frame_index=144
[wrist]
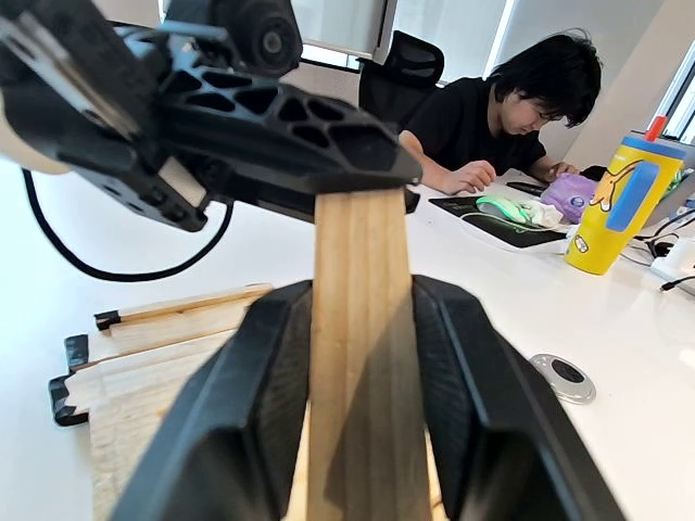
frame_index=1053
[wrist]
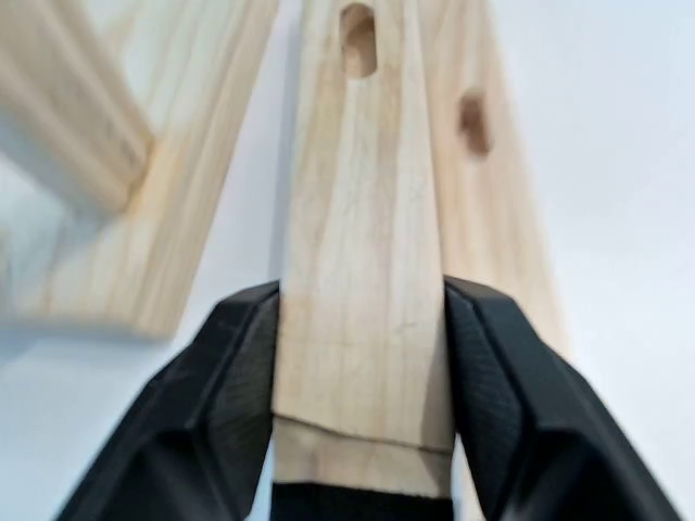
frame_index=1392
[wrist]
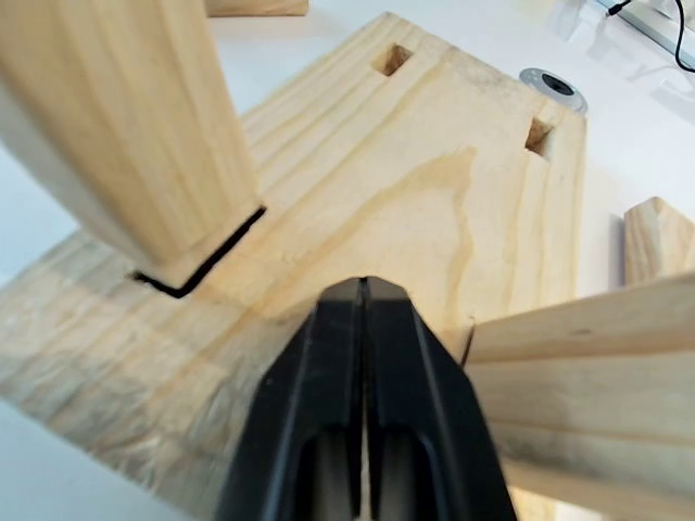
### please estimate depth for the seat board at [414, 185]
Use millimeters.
130 millimeters.

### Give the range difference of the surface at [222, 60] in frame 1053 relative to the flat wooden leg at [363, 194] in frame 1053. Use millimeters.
60 millimeters.

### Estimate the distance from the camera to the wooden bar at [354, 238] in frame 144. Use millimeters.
99 millimeters.

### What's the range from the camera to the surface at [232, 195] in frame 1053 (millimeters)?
142 millimeters.

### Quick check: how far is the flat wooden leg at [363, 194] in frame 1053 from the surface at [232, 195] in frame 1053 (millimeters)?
72 millimeters.

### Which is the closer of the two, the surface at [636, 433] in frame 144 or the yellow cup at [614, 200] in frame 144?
The surface at [636, 433] in frame 144.

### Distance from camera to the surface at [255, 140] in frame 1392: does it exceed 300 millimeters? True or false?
False.

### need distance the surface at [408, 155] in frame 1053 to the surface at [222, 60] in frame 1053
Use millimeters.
117 millimeters.

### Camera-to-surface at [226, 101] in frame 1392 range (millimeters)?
72 millimeters.

